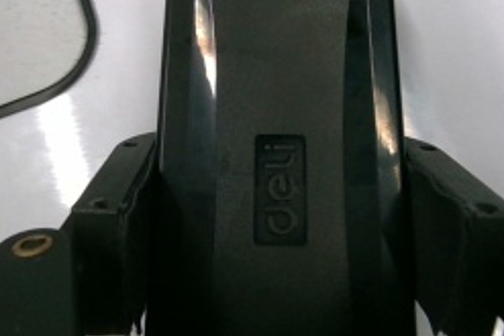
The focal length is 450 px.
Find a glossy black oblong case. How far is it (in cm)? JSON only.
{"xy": [280, 290], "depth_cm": 7.2}
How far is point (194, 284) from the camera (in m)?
0.073
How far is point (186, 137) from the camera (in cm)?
7.9
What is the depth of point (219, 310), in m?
0.072
